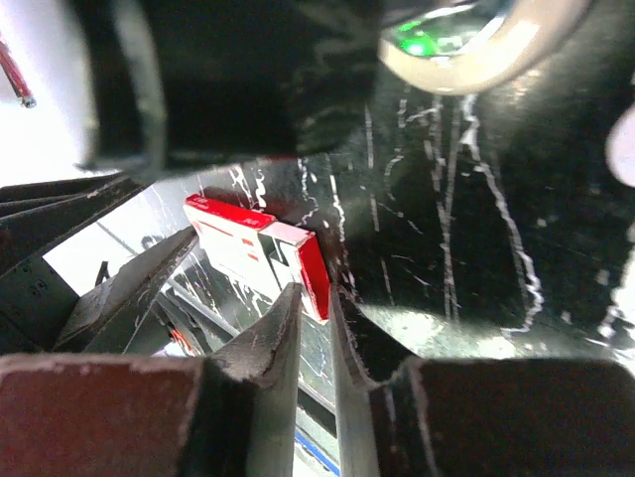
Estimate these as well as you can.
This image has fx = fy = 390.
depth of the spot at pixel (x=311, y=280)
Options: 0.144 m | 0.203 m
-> 0.144 m
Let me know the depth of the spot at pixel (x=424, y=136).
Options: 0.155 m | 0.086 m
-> 0.086 m
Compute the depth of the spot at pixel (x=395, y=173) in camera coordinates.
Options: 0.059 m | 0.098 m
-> 0.098 m
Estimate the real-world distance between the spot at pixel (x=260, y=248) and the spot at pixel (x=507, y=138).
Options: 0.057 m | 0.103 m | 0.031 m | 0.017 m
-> 0.103 m
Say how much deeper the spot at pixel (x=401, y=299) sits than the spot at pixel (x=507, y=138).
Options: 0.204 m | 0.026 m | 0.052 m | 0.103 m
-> 0.052 m
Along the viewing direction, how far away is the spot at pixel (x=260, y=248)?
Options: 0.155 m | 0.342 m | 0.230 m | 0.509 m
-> 0.155 m
